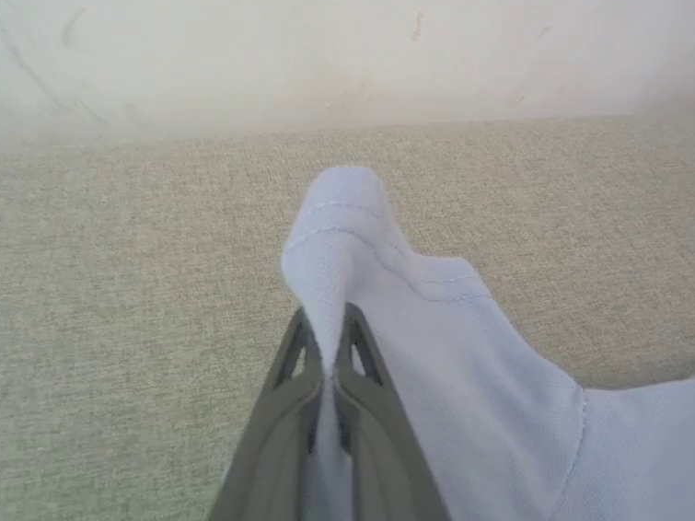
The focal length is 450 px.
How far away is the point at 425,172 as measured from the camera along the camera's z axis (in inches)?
9.00

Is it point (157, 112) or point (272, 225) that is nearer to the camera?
point (272, 225)

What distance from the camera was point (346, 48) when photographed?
13.37 inches

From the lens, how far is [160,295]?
0.538ft

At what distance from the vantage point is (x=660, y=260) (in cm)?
21.0

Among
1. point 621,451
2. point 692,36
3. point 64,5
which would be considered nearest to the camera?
point 621,451

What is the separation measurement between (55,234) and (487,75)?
343mm

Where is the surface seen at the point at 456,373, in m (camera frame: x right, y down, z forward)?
(0.037, 0.039, 0.152)

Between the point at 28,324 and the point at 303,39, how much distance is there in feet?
0.864

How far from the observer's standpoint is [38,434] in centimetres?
13.0

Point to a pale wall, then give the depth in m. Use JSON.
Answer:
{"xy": [311, 23], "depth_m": 0.319}

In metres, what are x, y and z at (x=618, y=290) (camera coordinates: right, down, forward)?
(0.117, 0.013, 0.194)

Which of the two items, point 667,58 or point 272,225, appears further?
point 667,58

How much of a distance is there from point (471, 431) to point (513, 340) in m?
0.041

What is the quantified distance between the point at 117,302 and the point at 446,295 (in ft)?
0.397

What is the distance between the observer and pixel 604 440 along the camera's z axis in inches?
5.77

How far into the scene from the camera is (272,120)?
0.381 meters

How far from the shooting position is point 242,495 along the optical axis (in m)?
0.059
